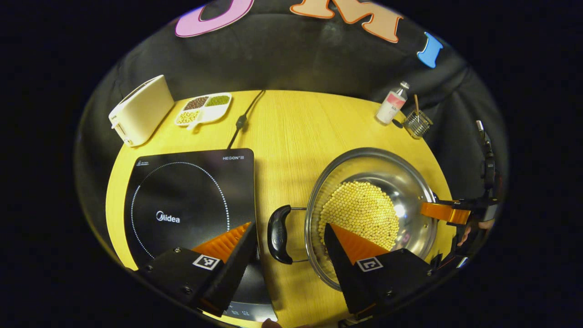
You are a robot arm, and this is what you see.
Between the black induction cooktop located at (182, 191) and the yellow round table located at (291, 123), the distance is 28 cm.
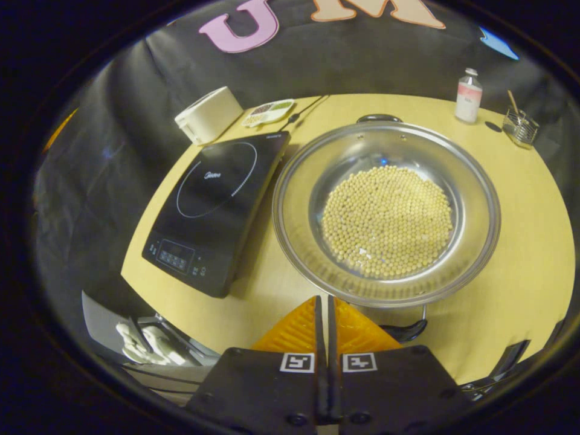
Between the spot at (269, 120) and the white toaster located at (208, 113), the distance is 21 cm.
